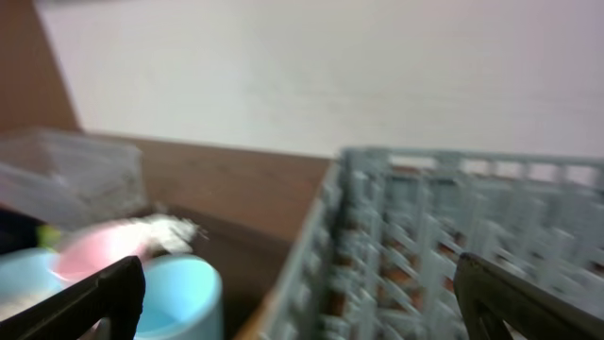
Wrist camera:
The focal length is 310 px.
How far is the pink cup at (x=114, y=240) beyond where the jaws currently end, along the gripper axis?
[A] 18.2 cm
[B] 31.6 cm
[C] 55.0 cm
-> [A]
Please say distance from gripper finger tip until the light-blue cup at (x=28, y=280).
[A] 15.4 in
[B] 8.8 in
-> [A]
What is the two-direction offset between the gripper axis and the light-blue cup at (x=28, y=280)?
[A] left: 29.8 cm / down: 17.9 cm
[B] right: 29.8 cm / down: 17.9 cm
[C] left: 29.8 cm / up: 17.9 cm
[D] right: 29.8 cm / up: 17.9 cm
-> [A]
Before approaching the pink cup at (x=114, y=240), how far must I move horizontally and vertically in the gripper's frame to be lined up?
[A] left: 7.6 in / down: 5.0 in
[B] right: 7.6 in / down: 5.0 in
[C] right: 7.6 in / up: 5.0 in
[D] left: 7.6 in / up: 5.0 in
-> [A]
